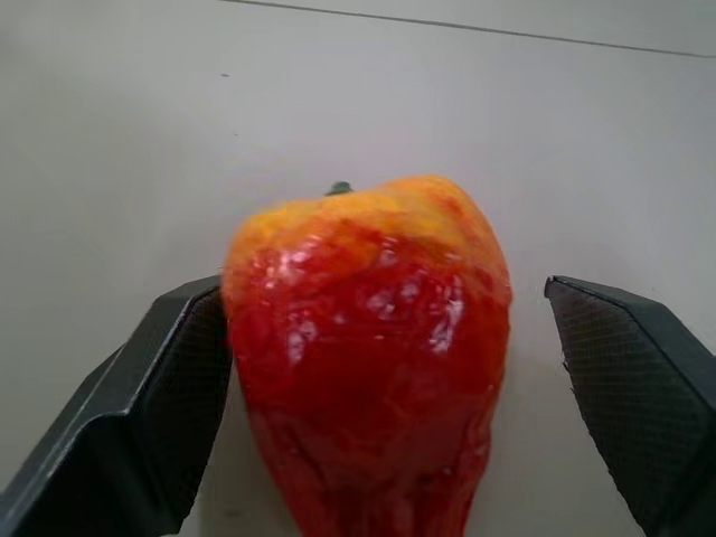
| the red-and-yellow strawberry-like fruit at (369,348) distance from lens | 0.063 meters |
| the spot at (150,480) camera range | 0.061 meters |
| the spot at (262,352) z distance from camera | 0.066 meters |
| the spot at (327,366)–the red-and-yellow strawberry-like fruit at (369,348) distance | 0.007 meters |
